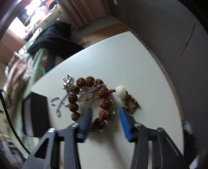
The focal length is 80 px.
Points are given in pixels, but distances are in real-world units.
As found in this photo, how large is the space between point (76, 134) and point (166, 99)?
133 mm

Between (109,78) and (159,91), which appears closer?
(159,91)

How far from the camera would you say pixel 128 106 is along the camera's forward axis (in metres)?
0.119

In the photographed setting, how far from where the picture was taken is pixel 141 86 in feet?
0.395

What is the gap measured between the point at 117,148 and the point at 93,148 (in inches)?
1.71

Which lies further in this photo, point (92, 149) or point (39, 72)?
point (39, 72)

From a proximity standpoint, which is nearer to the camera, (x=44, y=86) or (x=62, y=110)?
(x=62, y=110)

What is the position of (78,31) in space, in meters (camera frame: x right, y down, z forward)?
(-0.470, -1.009, 1.069)

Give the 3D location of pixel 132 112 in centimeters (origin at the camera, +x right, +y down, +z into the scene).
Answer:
(4.2, 3.5, 11.4)

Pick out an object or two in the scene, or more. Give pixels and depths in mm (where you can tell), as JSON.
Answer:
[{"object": "tangled silver chain", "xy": [59, 102]}, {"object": "white carved flower bead", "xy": [121, 91], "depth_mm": 115}, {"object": "table", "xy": [130, 62], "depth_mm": 139}, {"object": "black jewelry box", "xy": [36, 114]}]

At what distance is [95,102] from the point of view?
13.8cm

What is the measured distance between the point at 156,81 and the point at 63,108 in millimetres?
190

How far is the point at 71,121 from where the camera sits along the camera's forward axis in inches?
5.59

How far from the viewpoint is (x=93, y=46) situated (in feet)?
0.599

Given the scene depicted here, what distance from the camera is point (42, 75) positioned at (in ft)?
1.132

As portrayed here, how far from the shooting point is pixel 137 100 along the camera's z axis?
117 millimetres

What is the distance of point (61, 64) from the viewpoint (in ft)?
0.667

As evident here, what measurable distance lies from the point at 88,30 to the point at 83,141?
1340mm
